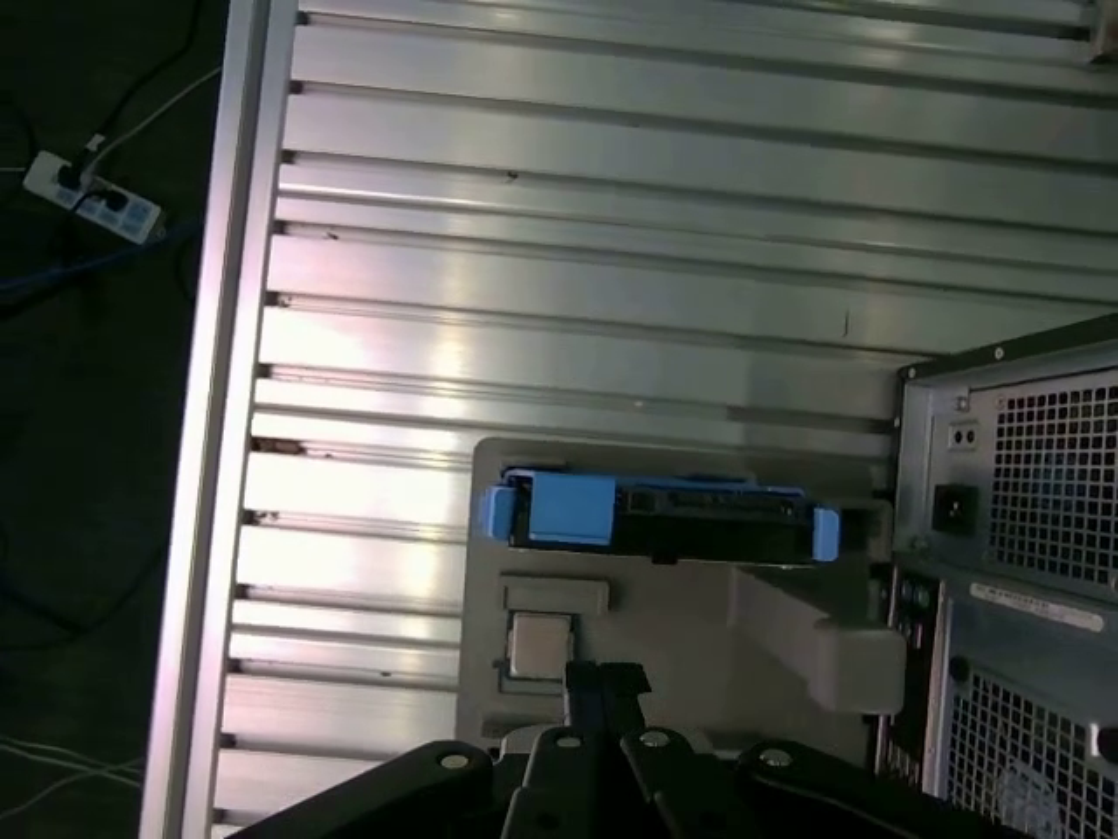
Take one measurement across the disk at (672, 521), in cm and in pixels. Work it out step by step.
Actual size ≈ 2.8 cm
Edges: (670, 561), (675, 477)
Size in pixels = sqrt((675 - 670)^2 + (561 - 477)^2) = 84 px
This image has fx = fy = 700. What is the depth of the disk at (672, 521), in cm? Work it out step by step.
Depth = focal length * actual size / size in pixels = 700 * 2.8 / 84 = 23.3 cm
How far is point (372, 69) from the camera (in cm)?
38.8
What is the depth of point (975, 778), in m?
0.287
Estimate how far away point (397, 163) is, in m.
0.387
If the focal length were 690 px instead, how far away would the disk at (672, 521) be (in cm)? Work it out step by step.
Depth = focal length * actual size / size in pixels = 690 * 2.8 / 84 = 23.0 cm
